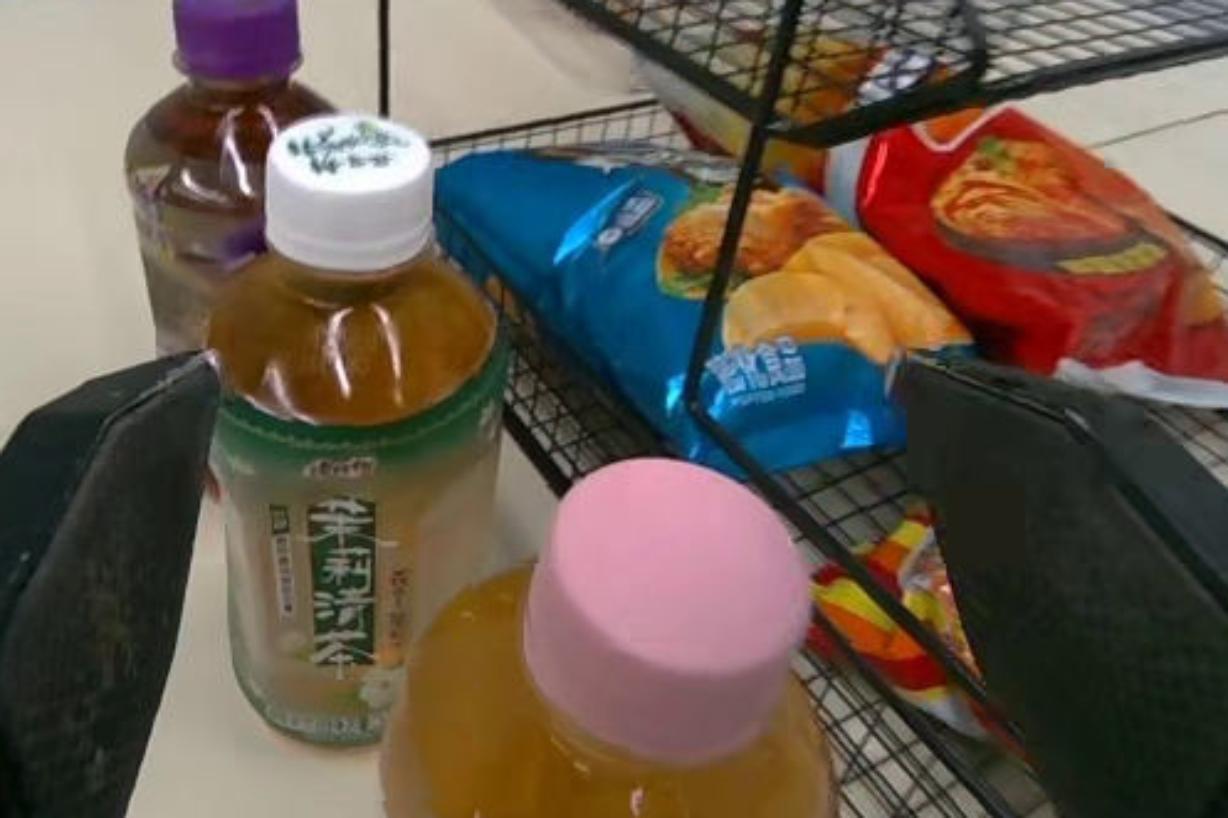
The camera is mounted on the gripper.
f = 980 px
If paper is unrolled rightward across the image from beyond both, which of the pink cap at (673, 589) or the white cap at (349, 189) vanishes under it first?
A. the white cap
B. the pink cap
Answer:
A.
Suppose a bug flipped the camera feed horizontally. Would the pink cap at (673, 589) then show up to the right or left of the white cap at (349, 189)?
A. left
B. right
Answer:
A.
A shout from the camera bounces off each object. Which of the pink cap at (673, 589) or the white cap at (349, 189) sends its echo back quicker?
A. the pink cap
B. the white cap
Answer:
A.
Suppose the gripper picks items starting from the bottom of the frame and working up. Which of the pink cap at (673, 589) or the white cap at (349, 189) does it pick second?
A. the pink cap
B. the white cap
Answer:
B.
